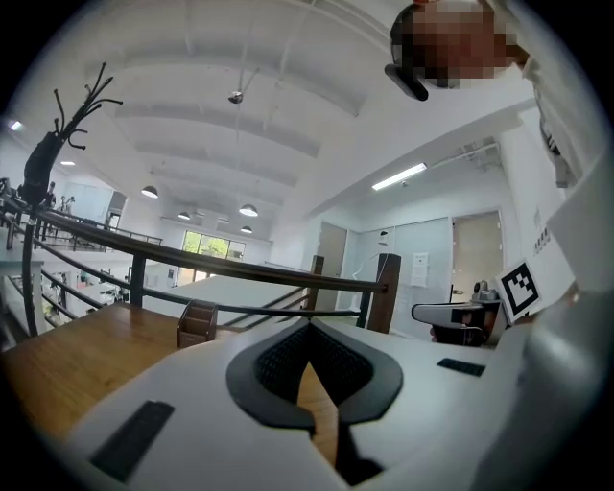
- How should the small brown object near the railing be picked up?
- Grip it gently by its opposite sides and lift it straight up, keeping clear of the railing.
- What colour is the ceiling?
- The ceiling is white.
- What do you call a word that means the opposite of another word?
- An antonym
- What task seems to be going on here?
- The exact task isn't clear, but a person seems to be close to a gripper device indoors, perhaps setting it up or using it.
- Find the distance between the dark railing at (240,274) and the point at (352,286). Report lengths in m.
- roughly 0.70 metres
- Along the viewing direction, how far away is the dark railing at (240,274) (m)?
- roughly 0.65 metres
